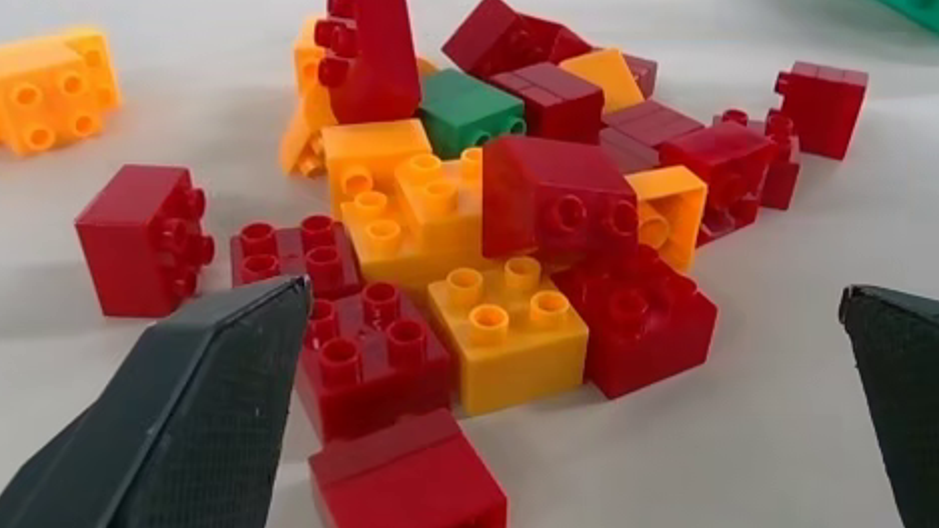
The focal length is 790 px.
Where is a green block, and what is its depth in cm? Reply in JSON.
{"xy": [471, 107], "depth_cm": 25.9}
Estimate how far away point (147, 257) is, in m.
0.202
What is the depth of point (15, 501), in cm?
5.7
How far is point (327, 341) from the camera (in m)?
0.178
